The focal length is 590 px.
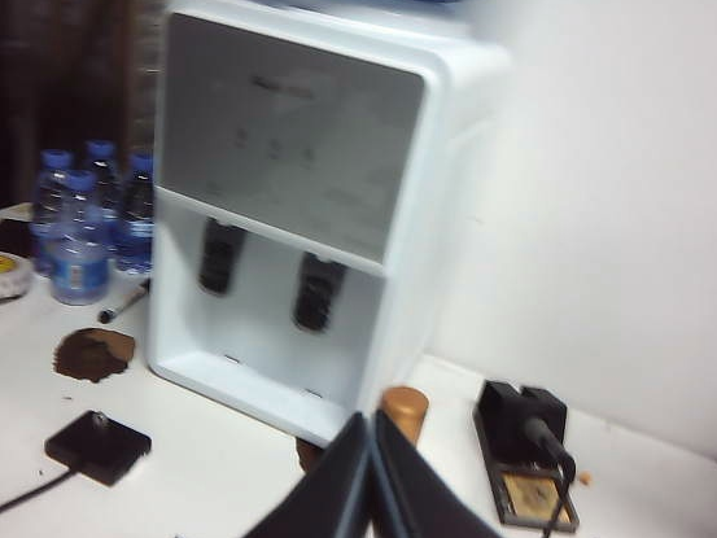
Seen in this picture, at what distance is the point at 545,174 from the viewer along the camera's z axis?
25.76 inches

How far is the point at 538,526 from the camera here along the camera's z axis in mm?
542

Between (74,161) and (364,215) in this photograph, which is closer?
(364,215)

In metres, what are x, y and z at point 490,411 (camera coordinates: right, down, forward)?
(0.141, 0.152, 0.627)

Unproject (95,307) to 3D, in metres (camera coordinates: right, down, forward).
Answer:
(-0.327, 0.048, 0.736)

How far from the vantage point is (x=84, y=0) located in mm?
1827

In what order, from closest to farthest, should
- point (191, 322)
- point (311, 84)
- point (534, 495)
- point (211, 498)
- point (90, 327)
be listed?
point (311, 84) < point (211, 498) < point (534, 495) < point (191, 322) < point (90, 327)

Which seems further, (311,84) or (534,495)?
(534,495)

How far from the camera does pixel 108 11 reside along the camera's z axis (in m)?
1.808

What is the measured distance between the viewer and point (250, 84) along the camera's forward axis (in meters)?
0.454

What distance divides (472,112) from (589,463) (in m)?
0.404

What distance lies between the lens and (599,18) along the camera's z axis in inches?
22.95

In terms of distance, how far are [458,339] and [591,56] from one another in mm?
364

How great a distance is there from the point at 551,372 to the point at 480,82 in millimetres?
397

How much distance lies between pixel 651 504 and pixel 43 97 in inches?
82.03

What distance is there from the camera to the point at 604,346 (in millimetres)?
702

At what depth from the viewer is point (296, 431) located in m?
0.588

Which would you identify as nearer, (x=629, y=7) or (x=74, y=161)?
(x=629, y=7)

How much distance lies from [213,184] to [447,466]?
36.0 cm

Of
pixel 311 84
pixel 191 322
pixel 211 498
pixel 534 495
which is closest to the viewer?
pixel 311 84

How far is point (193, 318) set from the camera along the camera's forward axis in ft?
2.086

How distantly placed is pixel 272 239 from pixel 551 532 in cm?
37.0

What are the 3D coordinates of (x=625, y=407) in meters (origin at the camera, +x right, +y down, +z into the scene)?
(0.325, 0.169, 0.721)
